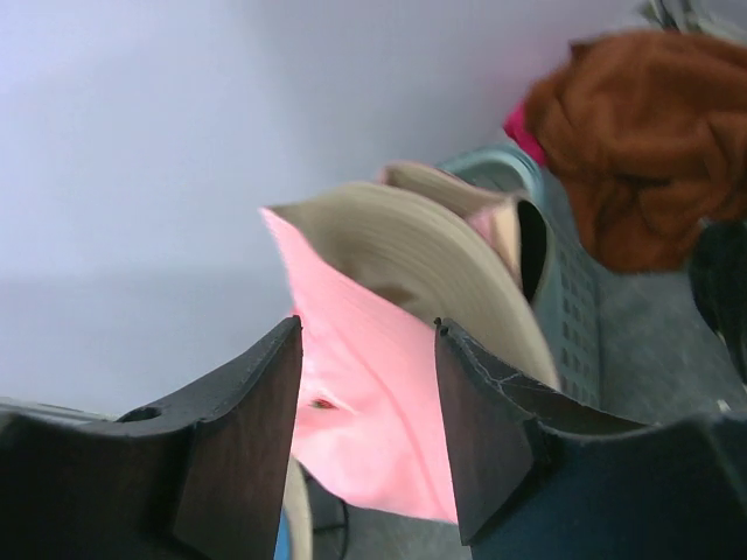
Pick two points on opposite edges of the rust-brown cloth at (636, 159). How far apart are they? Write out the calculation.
True size ≈ 22.4 cm
Edge pixels: (636, 33), (636, 271)
Size in the image = 271 − 33 = 238 px
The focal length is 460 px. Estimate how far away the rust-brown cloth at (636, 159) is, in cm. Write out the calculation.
Depth = focal length × true size / size in the image = 460 × 22.4 / 238 = 43.3 cm
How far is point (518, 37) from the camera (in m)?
0.523
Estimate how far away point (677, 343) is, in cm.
39.0
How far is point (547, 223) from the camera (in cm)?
32.4
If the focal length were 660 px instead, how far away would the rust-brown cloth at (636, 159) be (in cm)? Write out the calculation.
Depth = focal length × true size / size in the image = 660 × 22.4 / 238 = 62.1 cm
